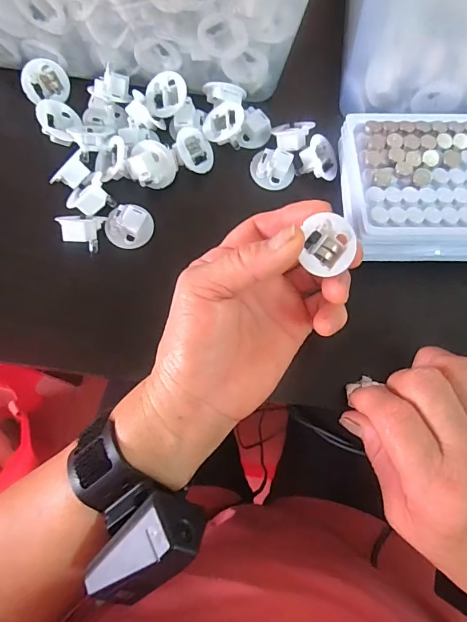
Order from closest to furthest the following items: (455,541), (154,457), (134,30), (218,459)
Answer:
(455,541) → (154,457) → (134,30) → (218,459)

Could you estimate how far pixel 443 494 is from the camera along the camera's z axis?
0.647 feet

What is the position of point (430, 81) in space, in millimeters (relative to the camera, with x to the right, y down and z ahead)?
(138, -161, 297)

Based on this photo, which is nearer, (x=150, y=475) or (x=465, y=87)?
(x=150, y=475)

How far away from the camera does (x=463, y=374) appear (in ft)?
0.753

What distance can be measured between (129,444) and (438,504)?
157 mm

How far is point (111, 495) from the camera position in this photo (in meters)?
0.233

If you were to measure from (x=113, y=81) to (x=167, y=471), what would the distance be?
0.278m

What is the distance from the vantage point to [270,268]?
0.213 metres

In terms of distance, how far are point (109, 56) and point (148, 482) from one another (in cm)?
29.8

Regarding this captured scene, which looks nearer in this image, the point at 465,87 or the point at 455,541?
the point at 455,541

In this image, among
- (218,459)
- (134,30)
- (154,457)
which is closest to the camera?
(154,457)

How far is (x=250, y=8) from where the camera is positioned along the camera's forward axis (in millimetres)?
260

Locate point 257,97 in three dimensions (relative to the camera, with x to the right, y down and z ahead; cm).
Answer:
(1.9, -16.9, 33.5)

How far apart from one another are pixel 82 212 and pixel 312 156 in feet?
0.551

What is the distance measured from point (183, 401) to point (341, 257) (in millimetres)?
114

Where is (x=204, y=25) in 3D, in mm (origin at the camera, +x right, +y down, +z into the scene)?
(-19, -188, 278)

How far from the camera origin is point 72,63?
0.332 m

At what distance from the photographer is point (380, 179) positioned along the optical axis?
27.9cm

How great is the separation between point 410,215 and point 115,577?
268 mm

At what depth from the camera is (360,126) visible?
0.295 meters

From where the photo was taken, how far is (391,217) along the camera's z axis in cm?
27.1

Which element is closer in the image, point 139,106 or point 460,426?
point 460,426
